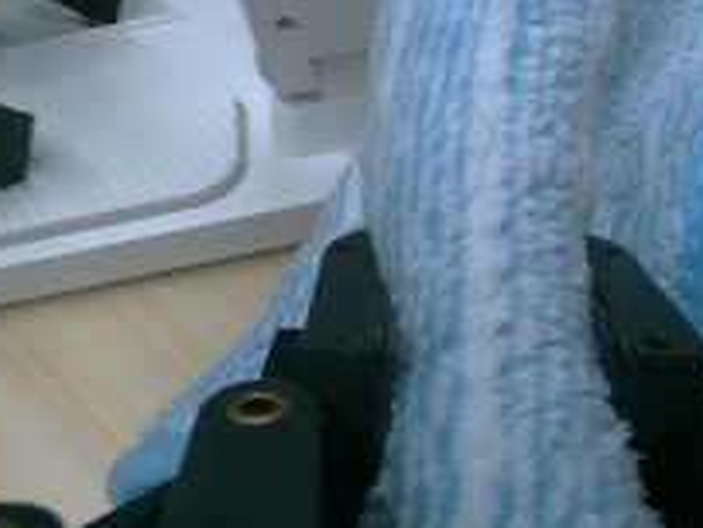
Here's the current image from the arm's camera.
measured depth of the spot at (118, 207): 17.6 cm
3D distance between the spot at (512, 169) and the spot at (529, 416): 2.8 cm
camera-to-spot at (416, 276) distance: 8.5 cm
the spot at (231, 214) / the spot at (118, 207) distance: 2.6 cm
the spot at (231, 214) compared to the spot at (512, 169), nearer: the spot at (512, 169)
